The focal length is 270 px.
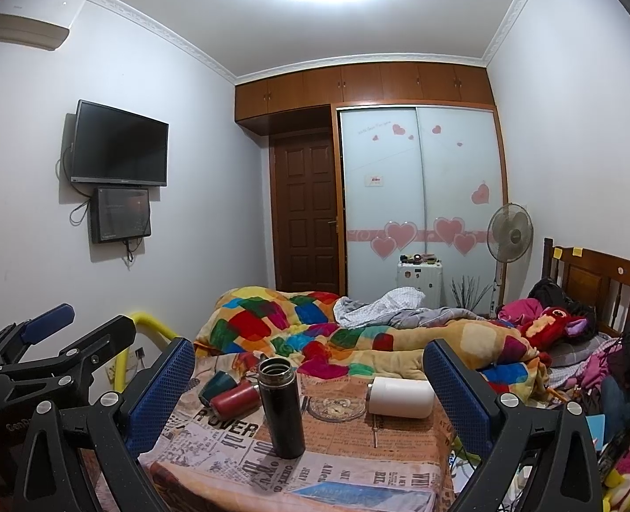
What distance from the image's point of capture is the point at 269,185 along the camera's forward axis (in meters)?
3.170

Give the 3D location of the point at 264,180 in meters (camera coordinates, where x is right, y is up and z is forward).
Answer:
(-0.606, 0.913, 3.169)

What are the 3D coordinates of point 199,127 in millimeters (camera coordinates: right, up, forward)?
(-945, 1077, 1945)

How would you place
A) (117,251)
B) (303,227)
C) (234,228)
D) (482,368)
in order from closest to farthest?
1. (482,368)
2. (117,251)
3. (234,228)
4. (303,227)

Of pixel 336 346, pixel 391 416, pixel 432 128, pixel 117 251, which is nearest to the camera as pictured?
pixel 391 416

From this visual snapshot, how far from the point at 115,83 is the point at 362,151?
6.625 ft

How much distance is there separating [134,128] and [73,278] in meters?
0.903

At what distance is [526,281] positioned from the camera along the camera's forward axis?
1.641m

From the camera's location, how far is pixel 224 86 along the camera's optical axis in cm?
221.9

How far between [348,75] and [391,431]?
265.3 centimetres

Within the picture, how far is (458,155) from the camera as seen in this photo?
2.034m

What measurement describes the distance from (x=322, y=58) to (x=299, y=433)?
2789 millimetres

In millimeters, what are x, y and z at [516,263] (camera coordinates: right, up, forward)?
(1701, -50, 1838)

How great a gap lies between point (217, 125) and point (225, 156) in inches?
12.56

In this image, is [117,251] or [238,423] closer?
[238,423]

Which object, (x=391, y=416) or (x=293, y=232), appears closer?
(x=391, y=416)

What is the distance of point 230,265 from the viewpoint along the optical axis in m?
2.493

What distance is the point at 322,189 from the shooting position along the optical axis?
3009 millimetres

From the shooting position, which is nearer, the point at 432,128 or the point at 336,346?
the point at 336,346

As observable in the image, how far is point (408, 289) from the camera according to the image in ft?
4.426

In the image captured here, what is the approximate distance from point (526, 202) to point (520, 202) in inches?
4.97

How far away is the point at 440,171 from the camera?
2.105 metres

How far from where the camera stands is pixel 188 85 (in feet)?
5.626
